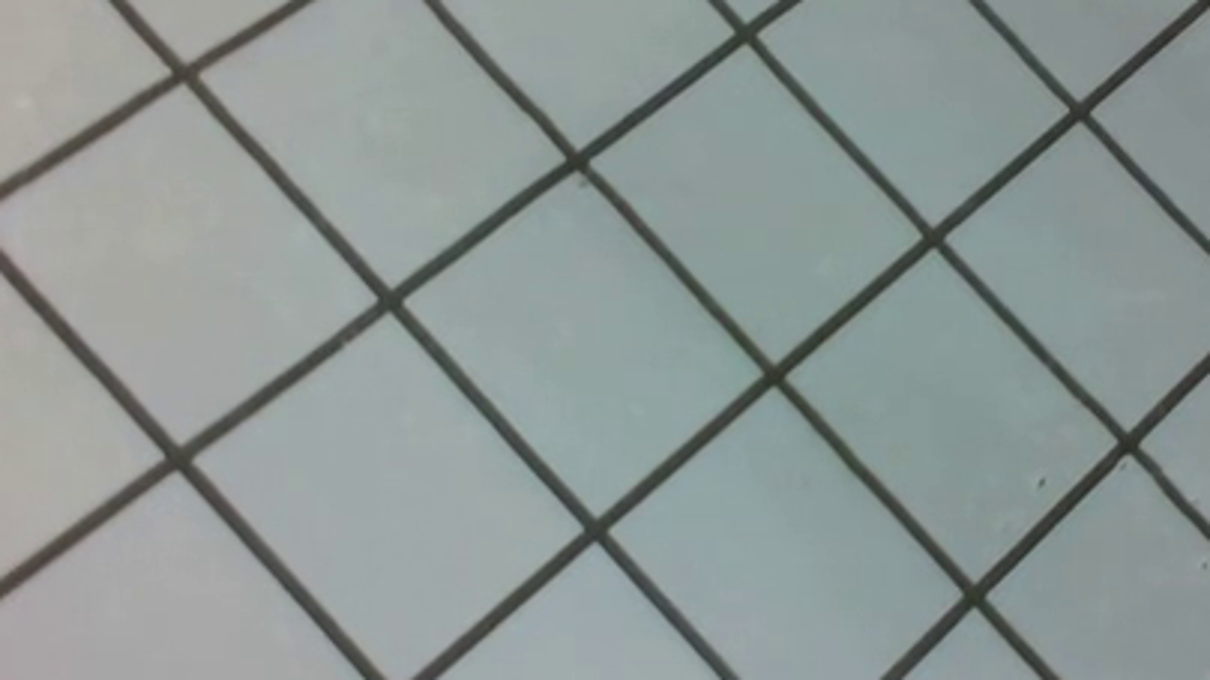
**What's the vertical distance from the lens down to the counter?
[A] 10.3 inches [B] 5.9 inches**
[A]

